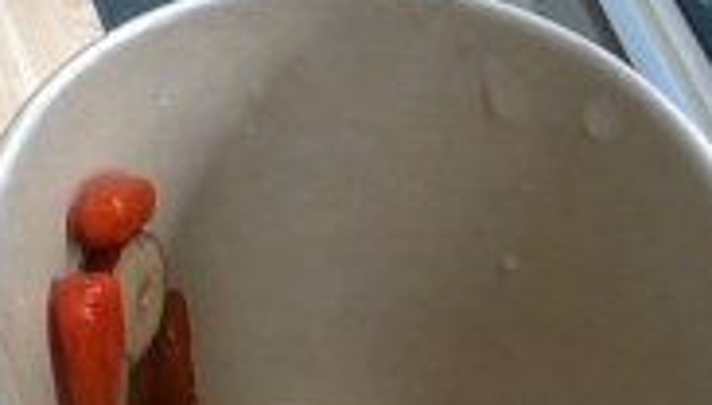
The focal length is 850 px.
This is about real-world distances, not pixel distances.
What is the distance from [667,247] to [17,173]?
66mm

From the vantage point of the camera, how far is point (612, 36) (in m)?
1.39

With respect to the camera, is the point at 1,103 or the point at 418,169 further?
the point at 1,103

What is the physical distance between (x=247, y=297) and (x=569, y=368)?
51mm

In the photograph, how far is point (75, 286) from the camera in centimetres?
8.4

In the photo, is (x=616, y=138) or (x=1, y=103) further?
(x=1, y=103)

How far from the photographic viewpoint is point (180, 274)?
0.12m

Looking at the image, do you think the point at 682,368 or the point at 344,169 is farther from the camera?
the point at 344,169

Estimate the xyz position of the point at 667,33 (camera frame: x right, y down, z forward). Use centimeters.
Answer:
(46.2, -25.3, 134.5)

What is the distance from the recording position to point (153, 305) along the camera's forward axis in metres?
0.10

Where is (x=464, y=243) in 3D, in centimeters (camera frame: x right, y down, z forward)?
(1.5, 0.6, 12.2)

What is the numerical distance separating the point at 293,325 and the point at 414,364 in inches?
0.83

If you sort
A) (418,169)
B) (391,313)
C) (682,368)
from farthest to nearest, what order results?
(391,313) → (418,169) → (682,368)

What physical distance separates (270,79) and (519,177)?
0.109 feet

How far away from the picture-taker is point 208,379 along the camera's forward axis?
5.53 inches

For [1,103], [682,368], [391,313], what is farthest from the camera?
[1,103]

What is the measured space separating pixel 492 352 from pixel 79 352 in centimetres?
6.6

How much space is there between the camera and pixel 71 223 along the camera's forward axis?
0.286ft

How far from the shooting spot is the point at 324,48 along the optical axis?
0.342 ft

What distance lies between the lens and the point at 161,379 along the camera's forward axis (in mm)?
102

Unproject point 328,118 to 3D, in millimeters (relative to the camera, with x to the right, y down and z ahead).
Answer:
(-4, -11, 114)

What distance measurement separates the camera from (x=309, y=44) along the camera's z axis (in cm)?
10.3

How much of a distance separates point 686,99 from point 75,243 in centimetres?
133.2
